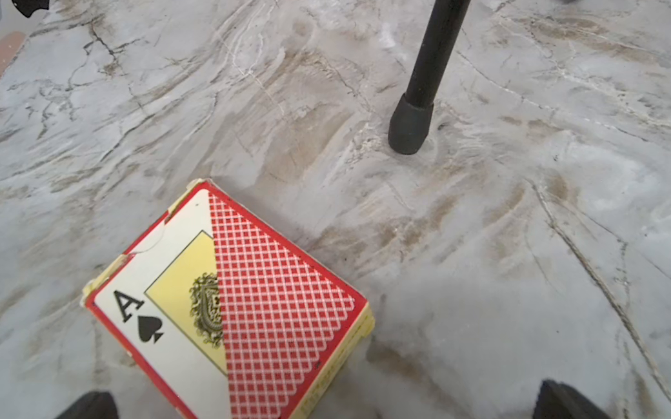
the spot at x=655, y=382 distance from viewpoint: 15.0 cm
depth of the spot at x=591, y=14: 23.8 cm
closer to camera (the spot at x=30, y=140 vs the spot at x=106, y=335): the spot at x=106, y=335
